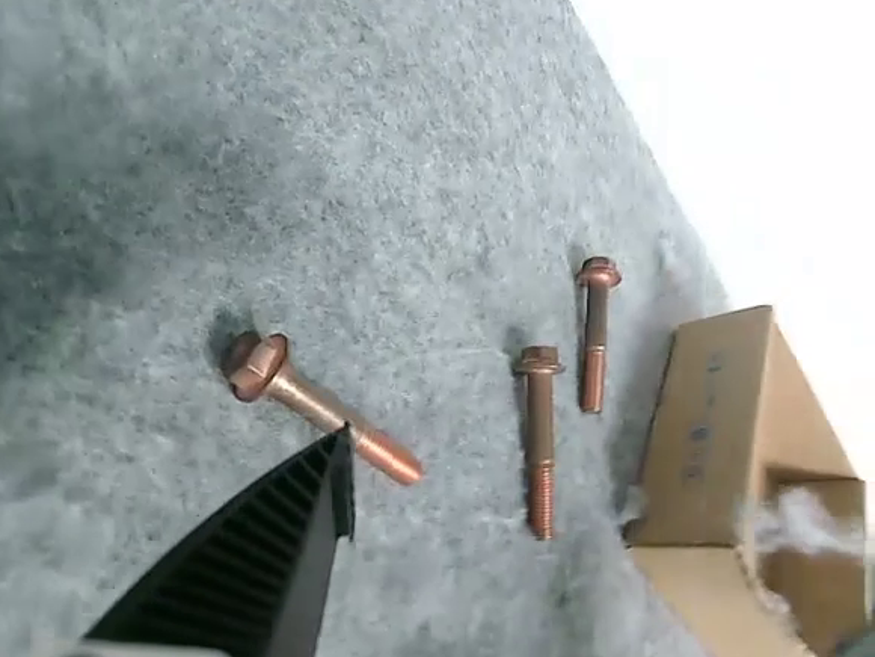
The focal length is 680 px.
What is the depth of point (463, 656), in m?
0.22
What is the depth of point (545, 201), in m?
0.33
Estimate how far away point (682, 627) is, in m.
0.32
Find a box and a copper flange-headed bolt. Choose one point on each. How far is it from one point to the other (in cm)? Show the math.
Box: at (742, 431), depth ≈ 30.7 cm
Copper flange-headed bolt: at (537, 363), depth ≈ 26.5 cm
Offset across the image ≈ 10.5 cm
Depth offset = 30.7 − 26.5 = 4.2 cm
Distance = √(offset across the image² + depth offset²) = √(10.5² + 4.2²) = 11.3 cm
